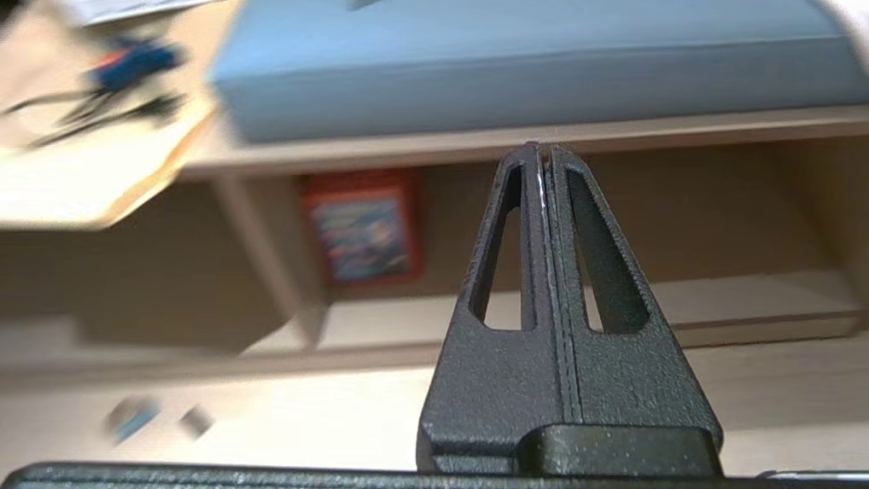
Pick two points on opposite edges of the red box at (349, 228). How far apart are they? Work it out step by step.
Physical span: about 14.0 cm
Endpoints: (313, 232), (415, 223)
Span in the image = sqrt((415 - 313)^2 + (232 - 223)^2) = 102 px
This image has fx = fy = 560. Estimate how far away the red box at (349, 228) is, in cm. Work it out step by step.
Depth = focal length * physical span / span in the image = 560 * 14.0 / 102 = 76.9 cm
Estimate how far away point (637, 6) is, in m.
0.533
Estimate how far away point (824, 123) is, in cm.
54.4
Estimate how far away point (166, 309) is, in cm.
82.2
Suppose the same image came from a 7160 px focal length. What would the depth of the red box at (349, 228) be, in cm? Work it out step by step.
Depth = focal length * physical span / span in the image = 7160 * 14.0 / 102 = 982.7 cm
